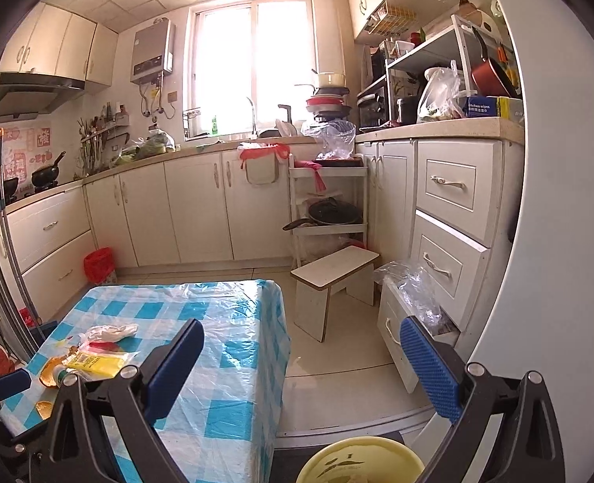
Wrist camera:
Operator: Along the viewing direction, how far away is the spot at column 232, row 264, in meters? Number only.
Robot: 1.49
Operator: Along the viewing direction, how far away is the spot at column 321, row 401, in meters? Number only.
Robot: 0.64
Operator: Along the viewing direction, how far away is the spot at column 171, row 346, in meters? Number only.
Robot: 0.08
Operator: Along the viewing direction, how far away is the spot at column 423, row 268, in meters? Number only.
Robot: 0.65
